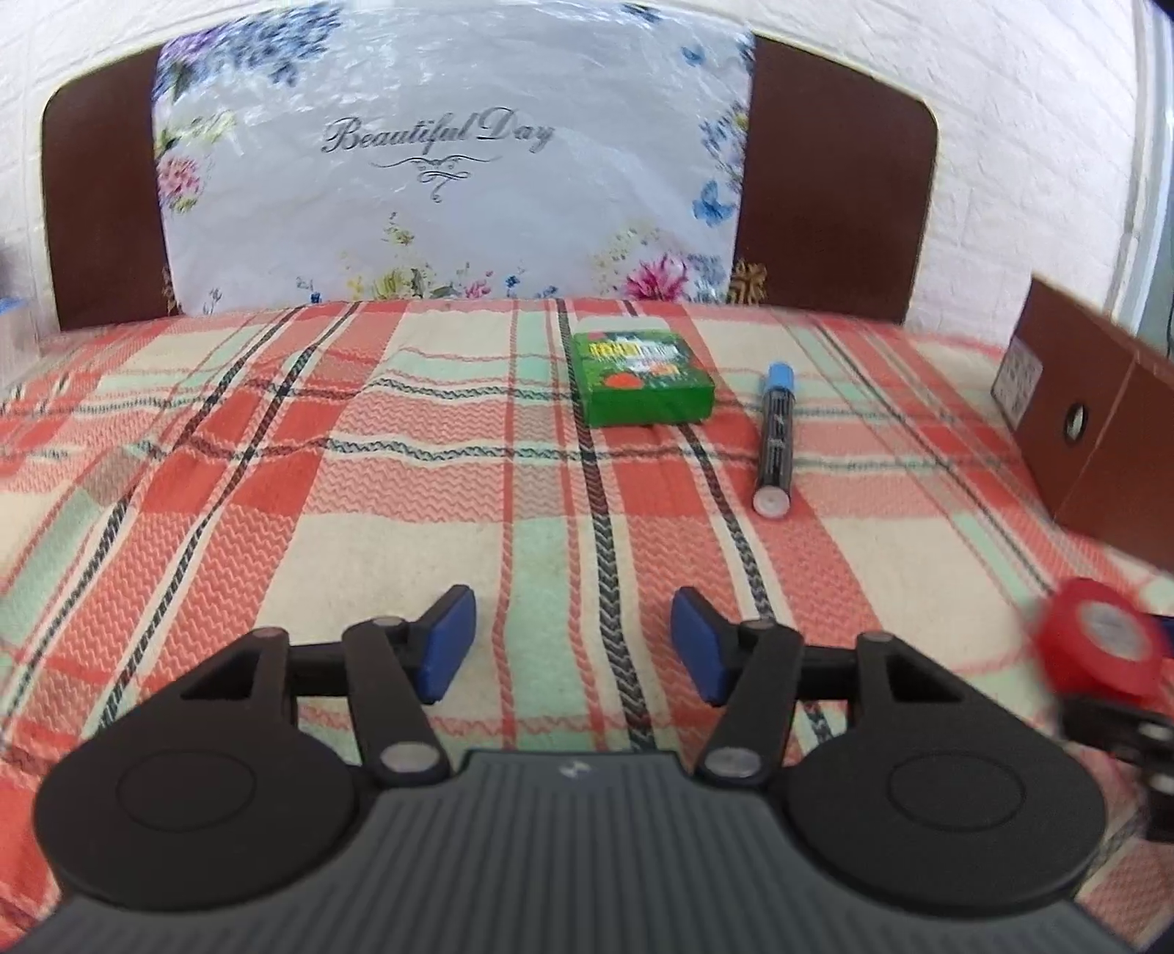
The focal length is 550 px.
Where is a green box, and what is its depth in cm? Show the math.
Position in the image: (643, 377)
Endpoints: (578, 379), (707, 374)
Size in the image = sqrt((707 - 578)^2 + (379 - 374)^2) = 129 px
Actual size ≈ 6.0 cm
Depth = focal length * actual size / size in the image = 550 * 6.0 / 129 = 25.6 cm
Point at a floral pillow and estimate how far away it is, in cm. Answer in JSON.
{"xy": [448, 168], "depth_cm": 34.2}
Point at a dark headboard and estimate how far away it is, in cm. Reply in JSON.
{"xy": [837, 175], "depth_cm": 37.1}
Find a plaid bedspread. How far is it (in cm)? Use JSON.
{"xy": [367, 454], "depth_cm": 20.9}
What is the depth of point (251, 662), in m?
0.079
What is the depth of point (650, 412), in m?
0.239
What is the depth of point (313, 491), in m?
0.189
